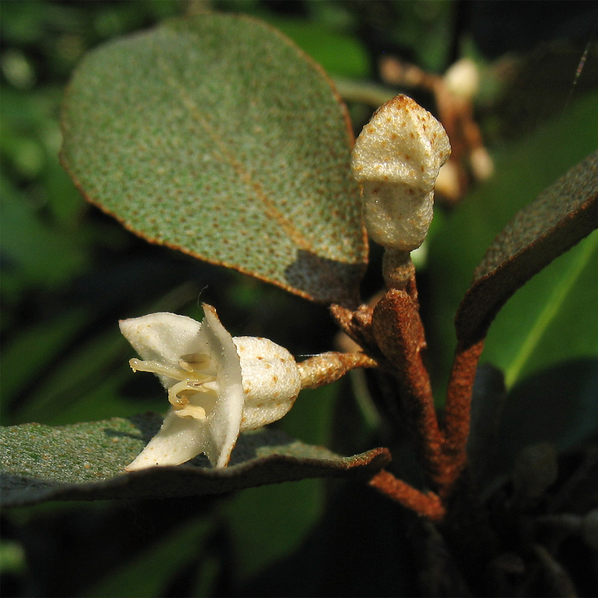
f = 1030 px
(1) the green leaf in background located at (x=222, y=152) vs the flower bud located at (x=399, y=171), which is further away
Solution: the green leaf in background
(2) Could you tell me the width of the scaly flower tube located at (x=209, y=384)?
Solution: 0.009 meters
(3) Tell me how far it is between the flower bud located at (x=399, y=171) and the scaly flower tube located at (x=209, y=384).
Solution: 0.017 meters
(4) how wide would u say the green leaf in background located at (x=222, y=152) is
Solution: 0.019 meters
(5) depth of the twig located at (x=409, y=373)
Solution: 0.066 meters
